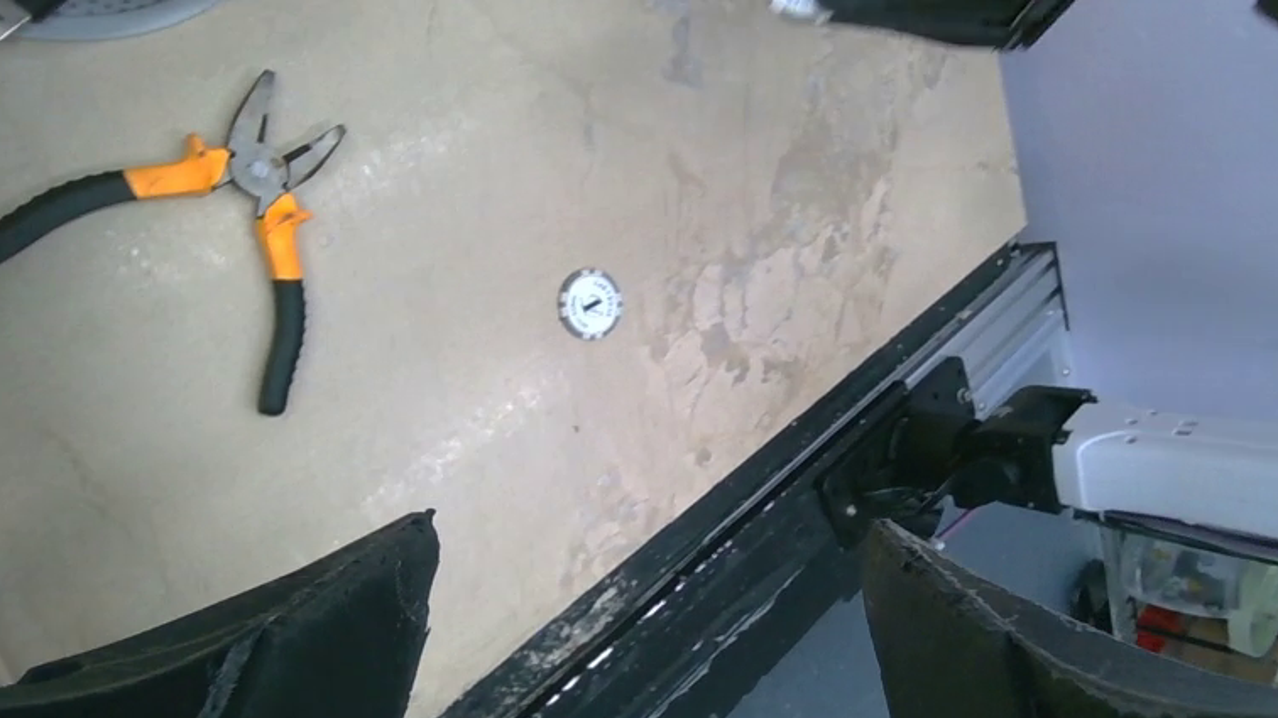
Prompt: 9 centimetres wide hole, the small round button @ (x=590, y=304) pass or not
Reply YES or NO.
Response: YES

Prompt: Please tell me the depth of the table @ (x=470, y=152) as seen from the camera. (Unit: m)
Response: The table @ (x=470, y=152) has a depth from the camera of 0.365 metres.

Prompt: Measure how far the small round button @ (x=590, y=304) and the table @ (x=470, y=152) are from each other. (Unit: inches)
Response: A string stretched from the small round button @ (x=590, y=304) to the table @ (x=470, y=152) would measure 4.0 inches.

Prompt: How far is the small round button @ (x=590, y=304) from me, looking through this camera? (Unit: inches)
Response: The distance between the lens and the small round button @ (x=590, y=304) is 16.3 inches.

